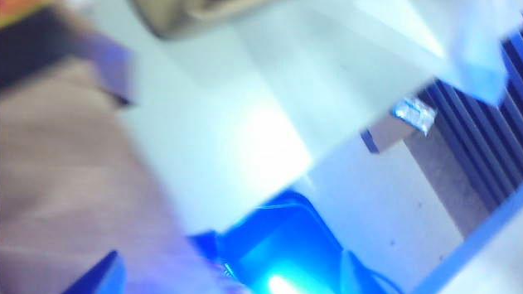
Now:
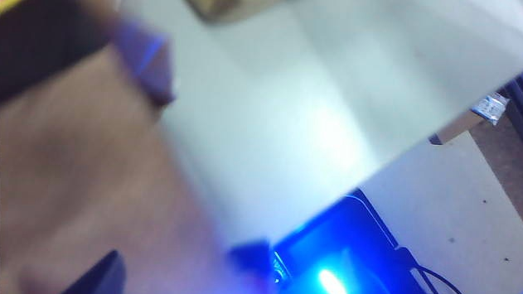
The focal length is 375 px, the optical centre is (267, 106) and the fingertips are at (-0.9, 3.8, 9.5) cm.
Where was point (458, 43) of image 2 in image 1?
[376, 59]
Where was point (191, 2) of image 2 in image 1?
[147, 21]
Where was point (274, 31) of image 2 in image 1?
[220, 47]
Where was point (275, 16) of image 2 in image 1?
[221, 34]
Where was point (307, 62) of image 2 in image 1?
[249, 74]
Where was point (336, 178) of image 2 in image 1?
[274, 173]
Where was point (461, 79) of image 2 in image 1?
[379, 88]
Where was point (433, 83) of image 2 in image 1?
[356, 91]
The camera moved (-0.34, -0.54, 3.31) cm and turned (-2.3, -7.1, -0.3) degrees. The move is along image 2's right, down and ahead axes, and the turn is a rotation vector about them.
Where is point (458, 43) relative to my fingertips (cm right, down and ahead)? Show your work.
In image 1: (376, 59)
Lens distortion: small
Without the rotation = (376, 59) rotated by (2.3, 7.1, 0.3) degrees = (430, 42)
Disparity in x = 430 - 458 = -28 px
Pixels from centre = 430 - 267 = 163 px
Depth = (focal length · move right - pixels from centre · move ahead) / disparity = (375 · (-0.34) - 163 · 3.31) / (-28) = (-127.5 - 539.53) / (-28) = -667.03 / (-28) = 23.8 cm
Right of the camera = (x - centre x) · depth / focal length = (458 - 267) · 23.8 / 375 = 12.1 cm
Down from the camera = (y - centre y) · depth / focal length = (43 - 106) · 23.8 / 375 = -4.0 cm
From the fingertips = (right, down, depth) - fingertips = (12.1, -4.0, 23.8) - (-0.9, 3.8, 9.5) = (13.0, -7.8, 14.3) cm
Would the fingertips close on that exact spot? no
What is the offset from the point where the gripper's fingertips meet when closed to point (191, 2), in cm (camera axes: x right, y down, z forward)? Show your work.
In image 1: (147, 21)
Lens distortion: small
Without the rotation = (147, 21) rotated by (2.3, 7.1, 0.3) degrees = (196, 7)
Disparity in x = 196 - 191 = 5 px, too small to triangulate
Depth ≈ 21.4 cm
Right of the camera = (x - centre x) · depth / focal length = (191 - 267) · 21.4 / 375 = -4.3 cm
Down from the camera = (y - centre y) · depth / focal length = (2 - 106) · 21.4 / 375 = -5.9 cm
From the fingertips = (right, down, depth) - fingertips = (-4.3, -5.9, 21.4) - (-0.9, 3.8, 9.5) = (-3.4, -9.7, 11.9) cm
Would the fingertips close on that exact spot? no
